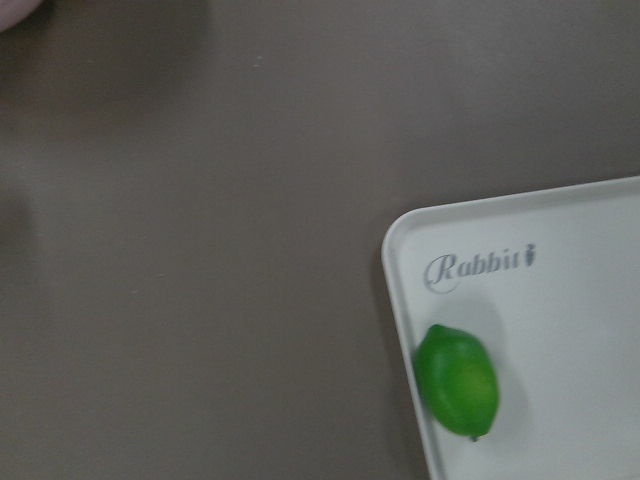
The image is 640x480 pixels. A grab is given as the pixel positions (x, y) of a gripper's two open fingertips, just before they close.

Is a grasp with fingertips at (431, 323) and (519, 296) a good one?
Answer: No

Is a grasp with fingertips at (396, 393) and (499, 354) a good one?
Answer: Yes

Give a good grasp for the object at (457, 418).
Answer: [[403, 393], [493, 357]]

